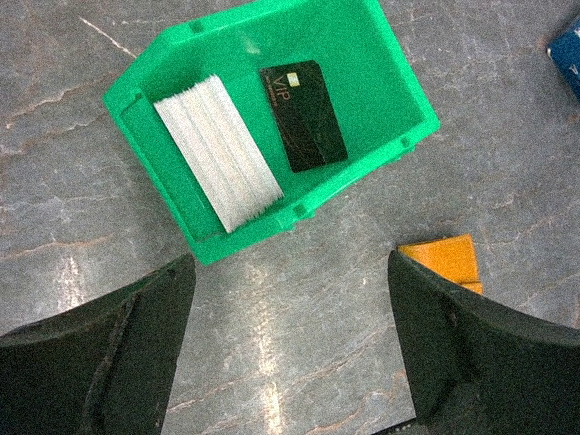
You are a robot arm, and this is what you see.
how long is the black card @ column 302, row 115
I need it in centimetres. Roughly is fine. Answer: Roughly 9 centimeters
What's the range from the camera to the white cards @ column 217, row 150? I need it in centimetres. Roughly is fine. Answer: Roughly 21 centimeters
